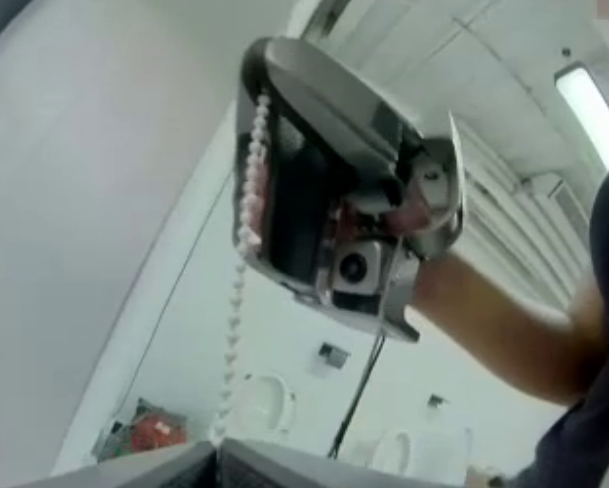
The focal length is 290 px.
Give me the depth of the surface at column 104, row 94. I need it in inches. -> approx. 7.2 inches
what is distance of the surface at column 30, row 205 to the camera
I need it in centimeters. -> approx. 14.8 centimeters
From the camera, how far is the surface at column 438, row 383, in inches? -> approx. 90.0 inches
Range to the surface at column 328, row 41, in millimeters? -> approx. 1746 millimeters
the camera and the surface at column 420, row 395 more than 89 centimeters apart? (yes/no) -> yes
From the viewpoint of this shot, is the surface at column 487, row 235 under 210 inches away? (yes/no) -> yes
